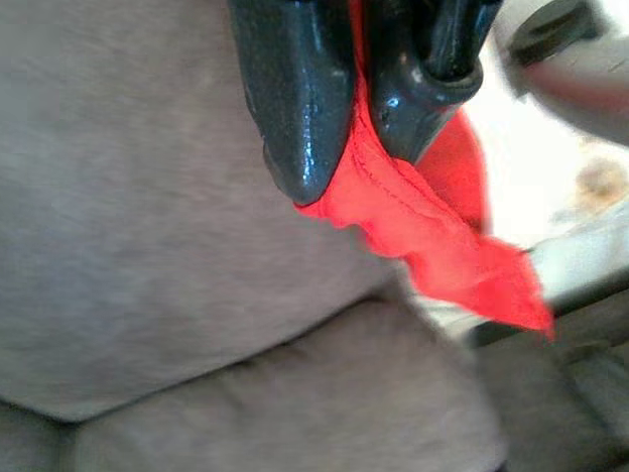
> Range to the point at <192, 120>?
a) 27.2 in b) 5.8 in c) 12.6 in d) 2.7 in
c)
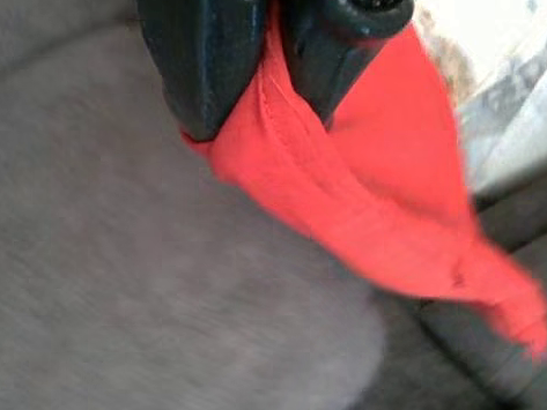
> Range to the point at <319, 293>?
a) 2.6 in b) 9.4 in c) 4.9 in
b)
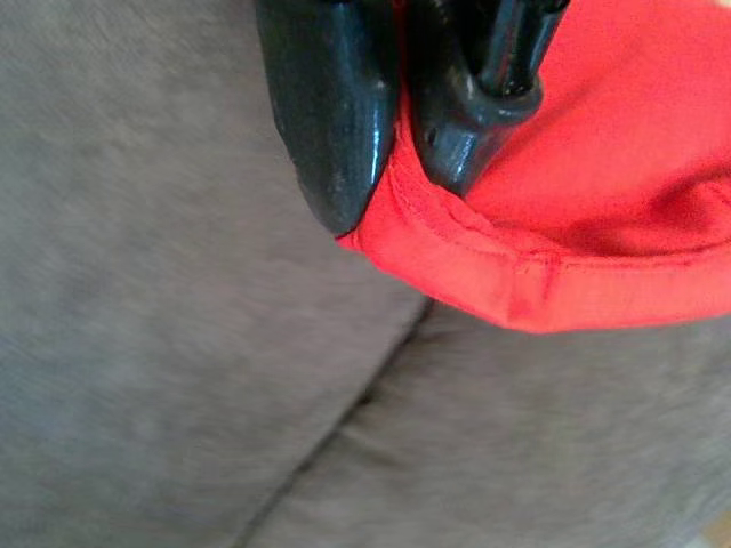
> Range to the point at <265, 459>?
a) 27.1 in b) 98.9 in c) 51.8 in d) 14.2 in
d)
